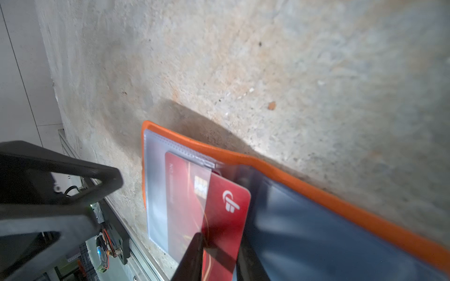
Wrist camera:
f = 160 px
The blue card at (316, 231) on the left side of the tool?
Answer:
No
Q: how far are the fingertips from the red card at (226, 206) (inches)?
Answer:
1.2 inches
